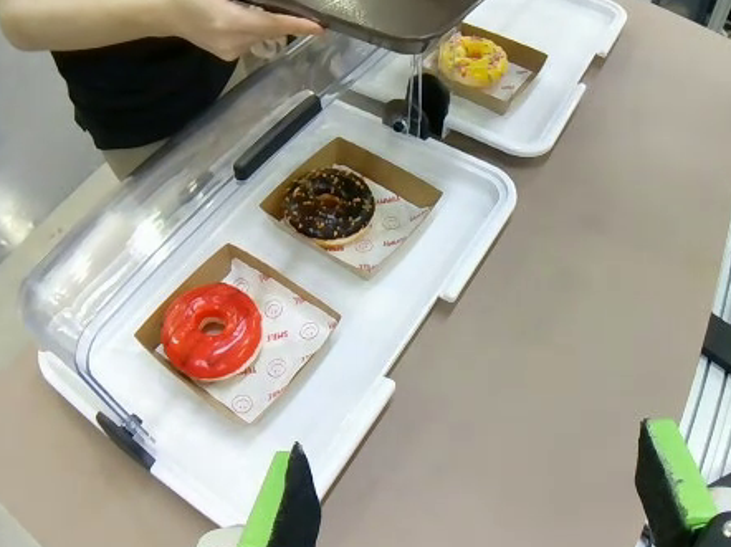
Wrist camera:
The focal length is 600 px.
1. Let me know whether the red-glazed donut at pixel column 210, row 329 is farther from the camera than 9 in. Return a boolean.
True
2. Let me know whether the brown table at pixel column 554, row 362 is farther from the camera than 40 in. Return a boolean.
False
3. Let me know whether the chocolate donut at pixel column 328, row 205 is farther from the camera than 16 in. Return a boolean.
True
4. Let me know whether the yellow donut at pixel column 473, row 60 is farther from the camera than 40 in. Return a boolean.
False
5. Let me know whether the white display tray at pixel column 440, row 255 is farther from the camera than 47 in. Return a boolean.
False
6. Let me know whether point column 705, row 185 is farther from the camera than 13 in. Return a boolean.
True
